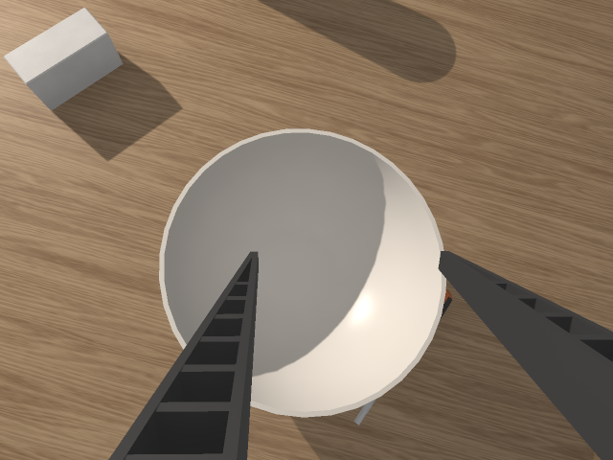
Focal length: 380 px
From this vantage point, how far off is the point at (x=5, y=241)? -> I'd say 28.7 cm.
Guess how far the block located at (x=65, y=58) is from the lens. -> 28.8 cm from the camera.
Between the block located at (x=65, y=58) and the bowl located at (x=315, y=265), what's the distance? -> Around 26.3 cm.
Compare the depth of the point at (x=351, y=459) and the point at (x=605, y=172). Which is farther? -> Farther: the point at (x=605, y=172)
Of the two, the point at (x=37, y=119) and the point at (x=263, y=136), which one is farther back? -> The point at (x=37, y=119) is further.
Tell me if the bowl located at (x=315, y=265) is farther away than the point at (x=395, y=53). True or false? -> False.
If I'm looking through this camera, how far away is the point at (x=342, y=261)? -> It's 32.1 cm away.
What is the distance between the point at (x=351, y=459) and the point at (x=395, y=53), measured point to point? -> Around 36.4 cm, point to point.
